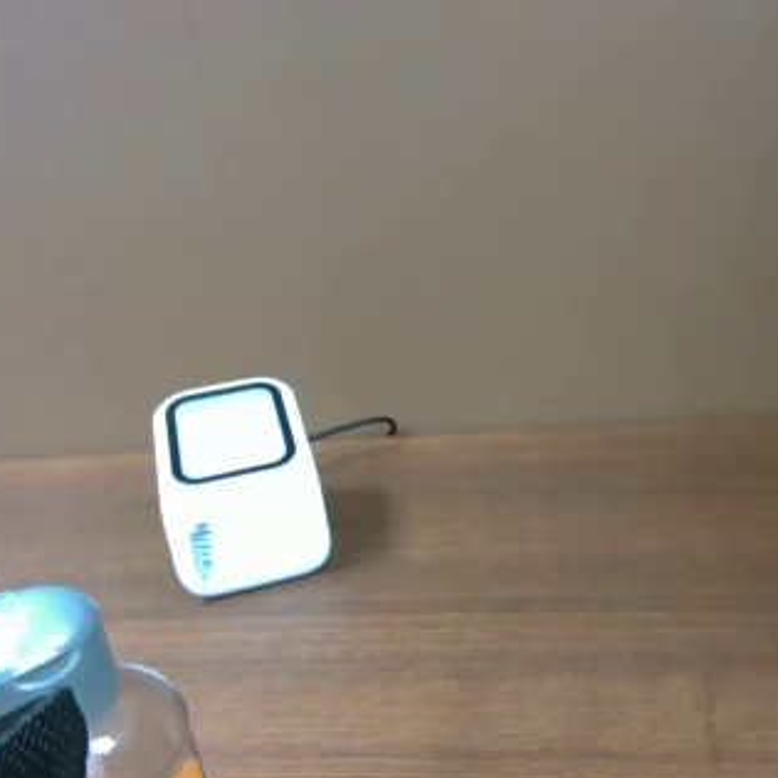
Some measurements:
For my lab report, what is the width of the white scanner located at (x=245, y=522)?
8.7 centimeters
Let me know the depth of the yellow bottle located at (x=25, y=645).
16.8 centimeters
Judging from the image, how far is the white scanner located at (x=245, y=522) from the yellow bottle located at (x=25, y=645)?
28.4 centimeters
